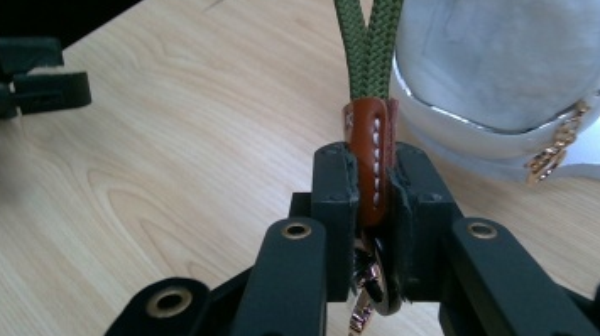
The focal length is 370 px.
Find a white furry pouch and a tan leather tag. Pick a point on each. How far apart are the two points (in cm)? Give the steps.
White furry pouch: at (523, 21), depth ≈ 15.7 cm
Tan leather tag: at (369, 112), depth ≈ 9.0 cm
Offset in the image plane ≈ 8.6 cm
Depth offset = 15.7 - 9.0 = 6.7 cm
Total distance = √(offset in the image plane² + depth offset²) = √(8.6² + 6.7²) = 10.9 cm
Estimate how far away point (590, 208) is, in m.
0.238
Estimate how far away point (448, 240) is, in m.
0.073
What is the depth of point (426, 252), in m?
0.077
